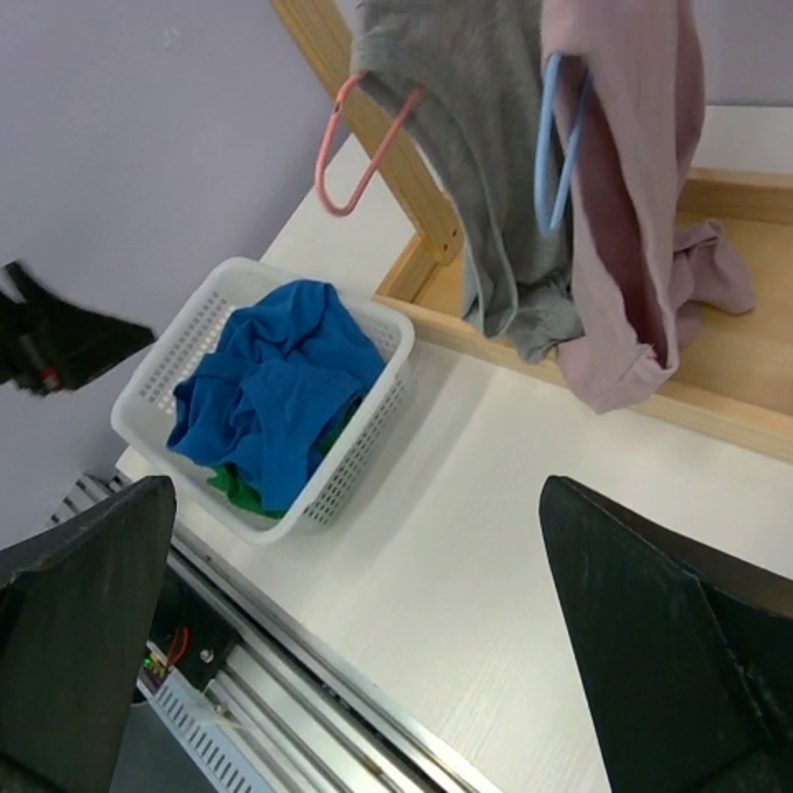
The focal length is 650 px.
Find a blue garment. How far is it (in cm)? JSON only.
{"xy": [293, 362], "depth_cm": 67.4}
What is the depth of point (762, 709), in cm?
6.7
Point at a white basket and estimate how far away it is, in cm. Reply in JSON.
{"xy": [146, 412], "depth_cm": 81.4}
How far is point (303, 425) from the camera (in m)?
0.614
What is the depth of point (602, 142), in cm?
28.9
